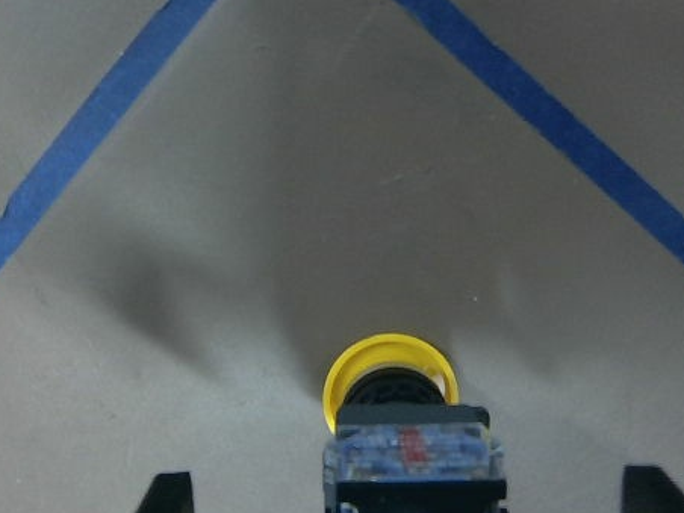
How far away does the spot at pixel [596, 126] sit from the point where this was shot?
Options: 0.34 m | 0.20 m
0.20 m
I want to know how far the spot at pixel [326, 40] is from the camera.
Options: 0.13 m | 0.19 m
0.19 m
Kindly provide the distance between the spot at pixel [418, 245] and the spot at pixel [371, 18].
Options: 0.06 m | 0.04 m | 0.12 m
0.06 m
The spot at pixel [306, 144] — depth?
Options: 0.32 m | 0.20 m
0.20 m
